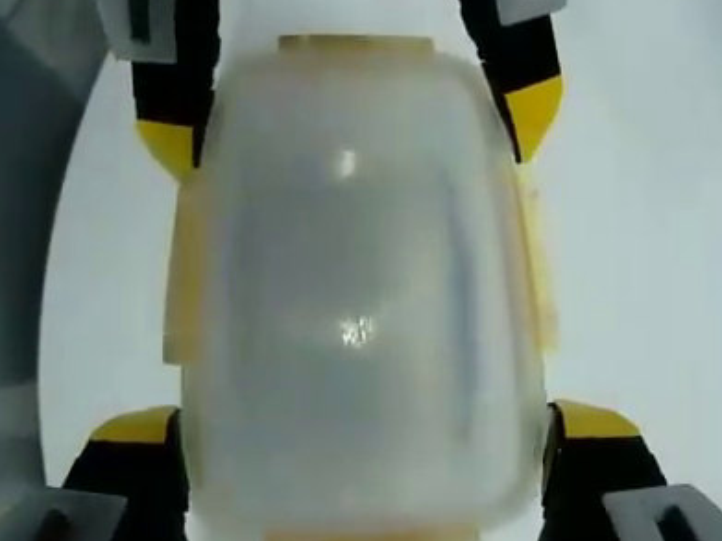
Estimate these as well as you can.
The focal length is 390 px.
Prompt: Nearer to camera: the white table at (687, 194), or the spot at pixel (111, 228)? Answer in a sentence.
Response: For the white table at (687, 194) versus the spot at pixel (111, 228), closer to the camera is the spot at pixel (111, 228).

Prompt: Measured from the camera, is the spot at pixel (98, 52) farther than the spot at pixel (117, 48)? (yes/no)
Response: yes

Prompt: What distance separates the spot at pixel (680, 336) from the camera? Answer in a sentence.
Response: The photo places the spot at pixel (680, 336) at a depth of 189 mm.

